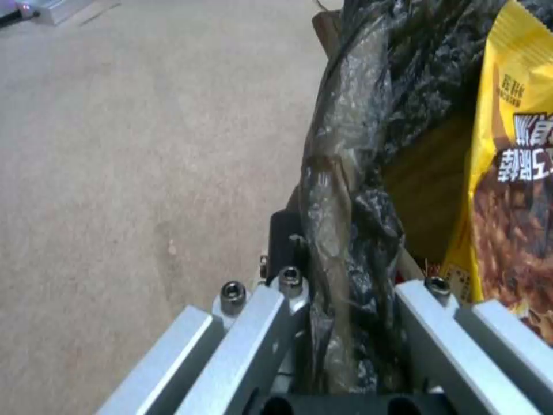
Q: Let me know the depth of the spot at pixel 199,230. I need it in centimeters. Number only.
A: 53.3
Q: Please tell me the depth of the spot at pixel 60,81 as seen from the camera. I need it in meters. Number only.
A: 0.812
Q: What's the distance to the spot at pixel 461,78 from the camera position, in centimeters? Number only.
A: 13.1
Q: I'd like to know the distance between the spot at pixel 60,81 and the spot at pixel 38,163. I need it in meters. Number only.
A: 0.300
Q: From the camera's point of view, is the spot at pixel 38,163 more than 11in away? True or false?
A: True.
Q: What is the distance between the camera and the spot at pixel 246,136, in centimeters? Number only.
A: 71.4
